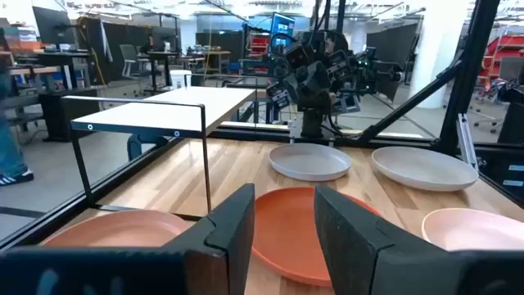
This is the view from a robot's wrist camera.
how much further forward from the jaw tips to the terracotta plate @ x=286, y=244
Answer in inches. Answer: 7.4 inches.
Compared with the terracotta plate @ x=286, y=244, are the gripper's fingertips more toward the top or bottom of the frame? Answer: Top.
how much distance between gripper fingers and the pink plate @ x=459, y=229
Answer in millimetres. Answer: 417 millimetres.
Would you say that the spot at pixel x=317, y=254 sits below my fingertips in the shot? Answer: Yes.
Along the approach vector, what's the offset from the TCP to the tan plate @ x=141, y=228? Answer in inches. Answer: 8.8 inches.
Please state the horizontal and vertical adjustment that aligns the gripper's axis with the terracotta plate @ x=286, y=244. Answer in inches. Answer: Right: 0.8 inches, then down: 7.1 inches.
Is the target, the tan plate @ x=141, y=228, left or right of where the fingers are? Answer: Left.
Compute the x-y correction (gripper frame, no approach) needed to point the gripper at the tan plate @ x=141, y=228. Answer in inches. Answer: Left: 7.4 inches, then down: 7.2 inches.
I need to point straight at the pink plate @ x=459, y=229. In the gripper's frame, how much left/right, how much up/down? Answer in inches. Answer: Right: 11.2 inches, then down: 7.6 inches.
